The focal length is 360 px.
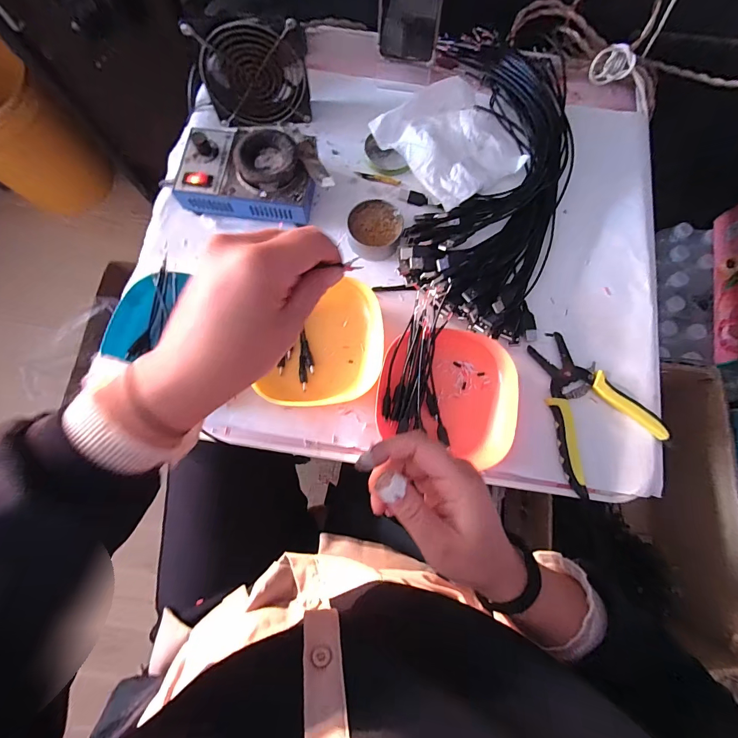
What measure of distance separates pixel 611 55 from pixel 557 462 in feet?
1.686

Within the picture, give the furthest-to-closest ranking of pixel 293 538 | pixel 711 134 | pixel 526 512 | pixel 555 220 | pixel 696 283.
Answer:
pixel 696 283 > pixel 711 134 > pixel 526 512 > pixel 293 538 > pixel 555 220

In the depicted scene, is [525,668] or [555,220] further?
[555,220]

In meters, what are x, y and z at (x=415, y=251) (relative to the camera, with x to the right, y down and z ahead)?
(0.051, -0.131, 0.398)

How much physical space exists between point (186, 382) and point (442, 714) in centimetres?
22.8

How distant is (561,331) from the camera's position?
40.4cm

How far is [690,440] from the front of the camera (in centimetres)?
60.0

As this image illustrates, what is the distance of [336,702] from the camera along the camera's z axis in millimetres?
204

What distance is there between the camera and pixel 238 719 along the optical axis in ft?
0.637

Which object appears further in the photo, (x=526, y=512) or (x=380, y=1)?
(x=526, y=512)

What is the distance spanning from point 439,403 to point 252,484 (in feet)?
0.917

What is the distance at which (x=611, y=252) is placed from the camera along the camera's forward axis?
429 millimetres

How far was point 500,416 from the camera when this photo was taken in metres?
0.367

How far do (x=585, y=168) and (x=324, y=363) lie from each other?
0.412 meters

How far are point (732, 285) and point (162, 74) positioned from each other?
43.67 inches

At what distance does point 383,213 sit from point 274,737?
44.6cm

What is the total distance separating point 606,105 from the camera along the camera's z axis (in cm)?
47.8

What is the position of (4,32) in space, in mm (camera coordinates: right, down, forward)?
(-609, -561, 599)

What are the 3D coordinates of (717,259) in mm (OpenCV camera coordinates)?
(692, -218, 712)

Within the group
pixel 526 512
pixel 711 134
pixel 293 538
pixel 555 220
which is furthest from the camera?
pixel 711 134

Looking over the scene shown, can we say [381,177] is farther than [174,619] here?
Yes

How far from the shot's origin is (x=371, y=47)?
47.5 cm

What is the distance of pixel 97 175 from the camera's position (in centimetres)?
103.0
